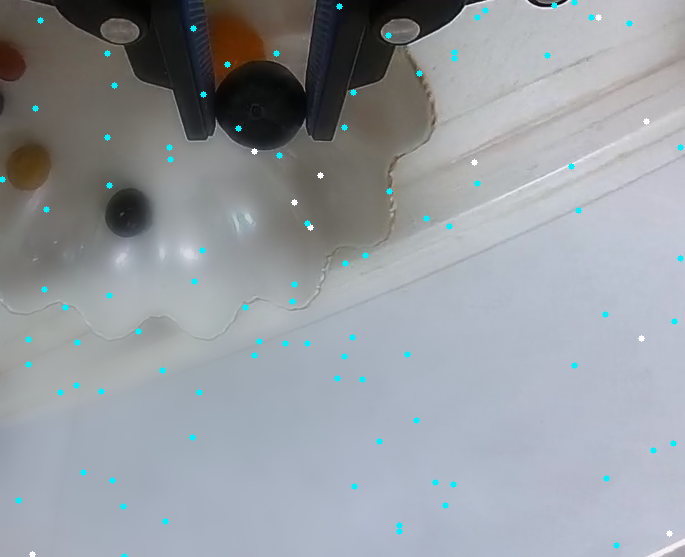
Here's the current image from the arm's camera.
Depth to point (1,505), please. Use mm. 325 mm
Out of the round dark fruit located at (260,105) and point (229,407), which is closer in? the round dark fruit located at (260,105)
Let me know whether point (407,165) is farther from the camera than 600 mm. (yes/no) no
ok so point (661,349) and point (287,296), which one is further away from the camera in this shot point (287,296)
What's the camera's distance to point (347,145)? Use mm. 246 mm
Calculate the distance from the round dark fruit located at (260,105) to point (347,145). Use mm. 138 mm
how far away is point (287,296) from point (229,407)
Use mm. 81 mm
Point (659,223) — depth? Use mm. 234 mm
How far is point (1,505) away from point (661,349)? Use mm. 478 mm
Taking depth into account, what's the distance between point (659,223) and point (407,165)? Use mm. 158 mm
